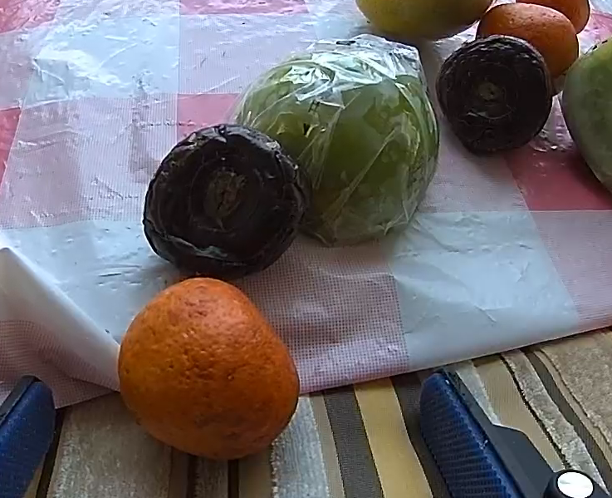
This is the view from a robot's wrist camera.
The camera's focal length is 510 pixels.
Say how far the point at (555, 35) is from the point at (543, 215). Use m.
approximately 0.073 m
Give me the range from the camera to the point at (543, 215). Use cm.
approximately 16.0 cm
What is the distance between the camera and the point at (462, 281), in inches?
approximately 5.5 in
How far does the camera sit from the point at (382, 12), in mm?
approximately 187 mm
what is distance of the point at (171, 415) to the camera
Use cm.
approximately 8.8 cm
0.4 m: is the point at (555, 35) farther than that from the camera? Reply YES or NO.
NO
